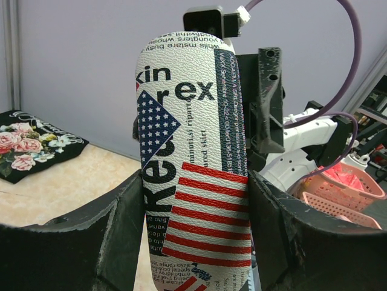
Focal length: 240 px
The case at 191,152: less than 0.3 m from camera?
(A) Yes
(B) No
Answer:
A
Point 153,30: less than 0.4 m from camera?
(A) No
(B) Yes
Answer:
A
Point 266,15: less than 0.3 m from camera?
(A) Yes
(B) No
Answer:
B
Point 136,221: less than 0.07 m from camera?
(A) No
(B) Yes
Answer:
A
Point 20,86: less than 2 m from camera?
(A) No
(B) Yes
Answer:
B
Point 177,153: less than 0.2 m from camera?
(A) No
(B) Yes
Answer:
B
